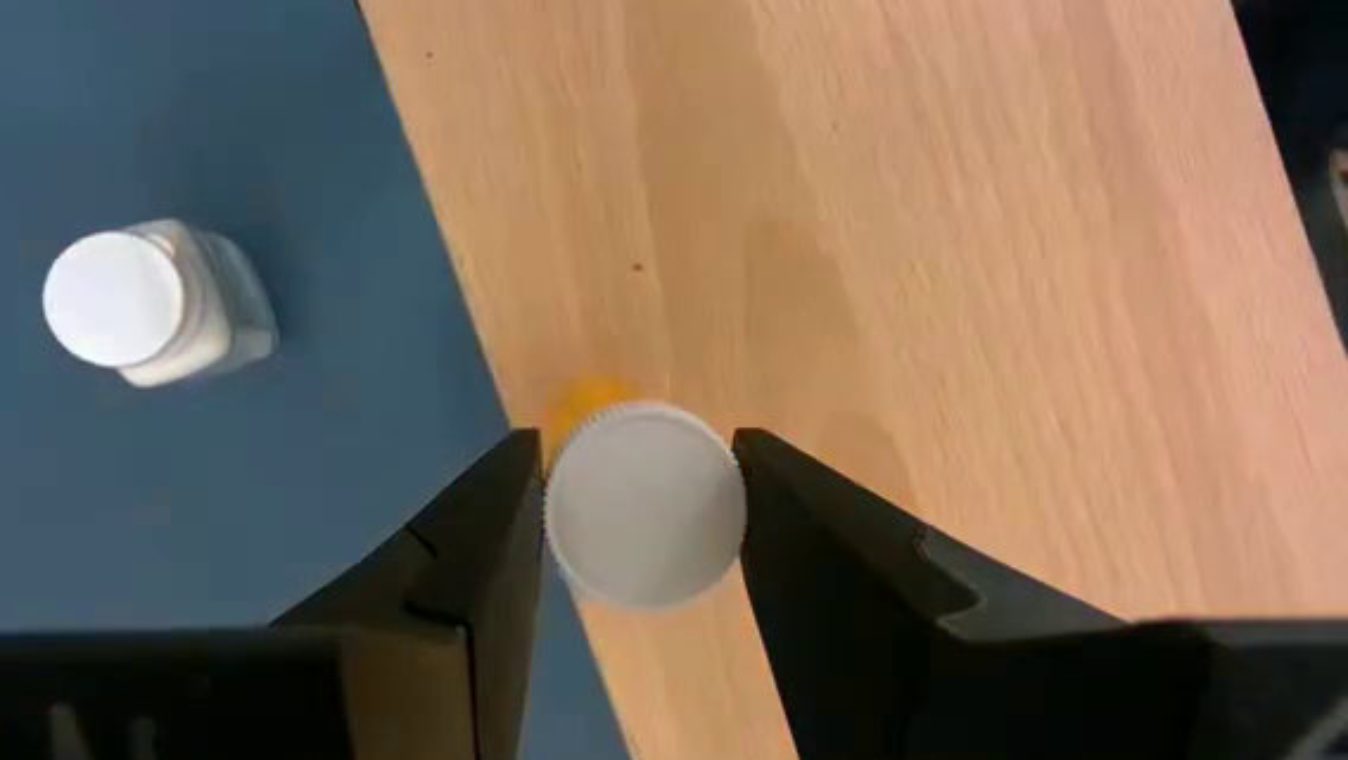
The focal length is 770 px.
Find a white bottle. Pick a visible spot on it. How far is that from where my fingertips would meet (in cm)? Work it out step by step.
Where the fingertips would meet: pixel (658, 470), depth ≈ 10.9 cm
White bottle: pixel (157, 309), depth ≈ 22.0 cm
Ahead = object depth − fingertip depth = 22.0 − 10.9 = 11.1 cm
Right of the fingertips ≈ -13.3 cm
Down from the fingertips ≈ -2.7 cm
Straight-line distance = √(ahead² + right² + down²) = √(11.1² + (-13.3)² + (-2.7)²) = 17.5 cm
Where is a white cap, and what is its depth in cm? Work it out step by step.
Location: (644, 485)
Opposite edges: (645, 402), (645, 606)
Size in the image = 606 − 402 = 204 px
Physical size ≈ 2.5 cm
Depth = focal length × physical size / size in the image = 770 × 2.5 / 204 = 9.4 cm
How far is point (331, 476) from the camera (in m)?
0.304
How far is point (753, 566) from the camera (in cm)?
9.6
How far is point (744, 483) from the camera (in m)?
0.099
